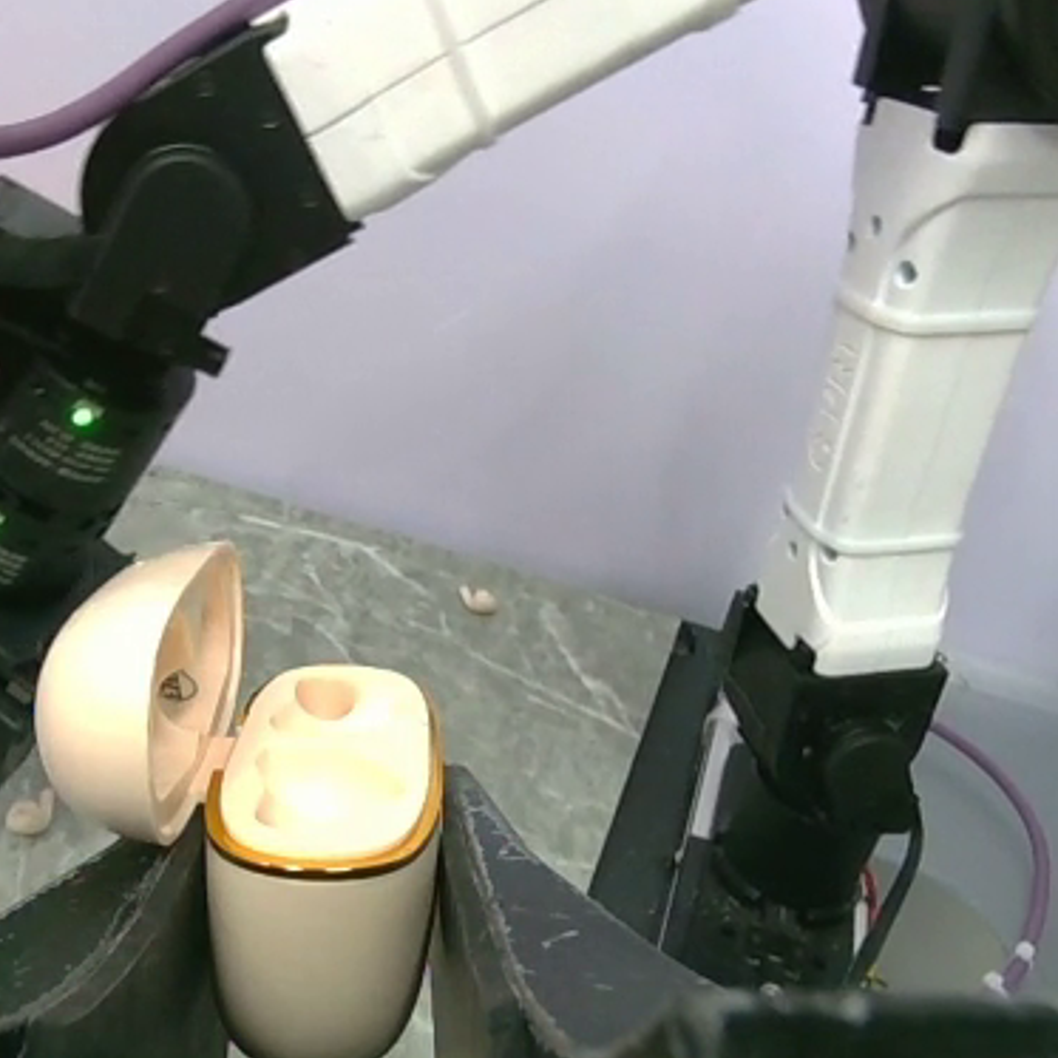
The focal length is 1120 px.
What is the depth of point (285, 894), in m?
0.099
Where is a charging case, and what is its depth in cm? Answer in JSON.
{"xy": [321, 795], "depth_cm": 10.9}
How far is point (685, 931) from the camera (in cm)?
49.2
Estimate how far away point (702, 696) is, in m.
0.671
